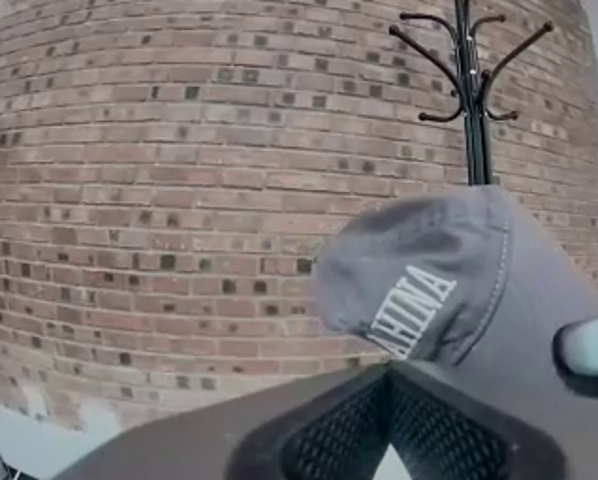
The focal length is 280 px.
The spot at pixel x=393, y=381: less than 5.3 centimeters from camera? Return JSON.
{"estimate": false}
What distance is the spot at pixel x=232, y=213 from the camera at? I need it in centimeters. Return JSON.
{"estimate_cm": 81.9}
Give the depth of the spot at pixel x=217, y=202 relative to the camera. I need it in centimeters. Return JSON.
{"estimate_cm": 81.7}
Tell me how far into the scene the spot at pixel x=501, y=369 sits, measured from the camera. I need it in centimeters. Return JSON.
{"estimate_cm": 10.4}
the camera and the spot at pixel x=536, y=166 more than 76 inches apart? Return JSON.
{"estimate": false}
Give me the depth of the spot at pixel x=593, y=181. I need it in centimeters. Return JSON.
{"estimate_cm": 80.3}
